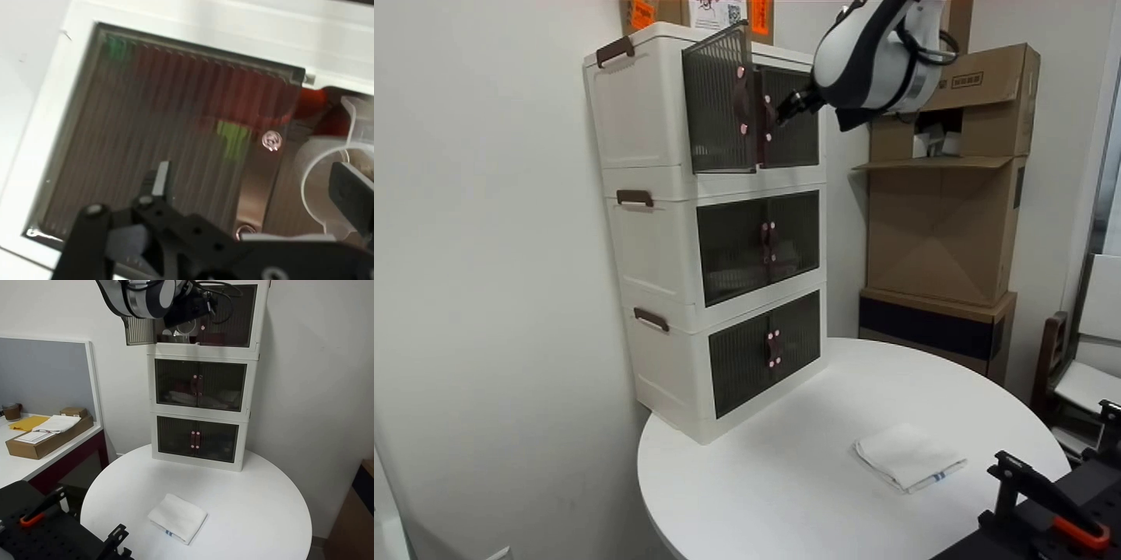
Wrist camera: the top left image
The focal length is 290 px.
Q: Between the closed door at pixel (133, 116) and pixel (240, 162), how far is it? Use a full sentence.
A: distance from pixel (240, 162) to the closed door at pixel (133, 116) is roughly 10.3cm
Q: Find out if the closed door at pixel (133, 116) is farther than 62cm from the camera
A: nope
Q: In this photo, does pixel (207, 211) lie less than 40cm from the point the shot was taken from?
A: yep
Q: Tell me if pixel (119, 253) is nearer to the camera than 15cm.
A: yep
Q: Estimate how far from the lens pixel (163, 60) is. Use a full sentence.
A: The camera sees pixel (163, 60) at a depth of 25.4cm.
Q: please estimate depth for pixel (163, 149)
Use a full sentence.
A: The distance from the camera to pixel (163, 149) is 24.9cm.
